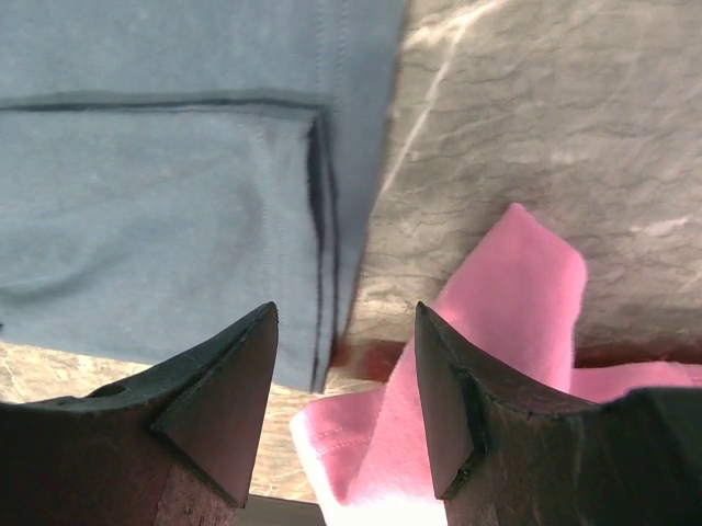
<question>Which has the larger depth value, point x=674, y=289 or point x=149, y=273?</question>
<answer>As for point x=674, y=289 and point x=149, y=273, the farther away is point x=149, y=273.</answer>
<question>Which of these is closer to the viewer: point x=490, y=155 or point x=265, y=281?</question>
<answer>In the comparison between point x=490, y=155 and point x=265, y=281, the closer to the camera is point x=490, y=155.</answer>
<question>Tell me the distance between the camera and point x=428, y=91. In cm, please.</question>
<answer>As far as I can tell, point x=428, y=91 is 12.5 cm from the camera.</answer>
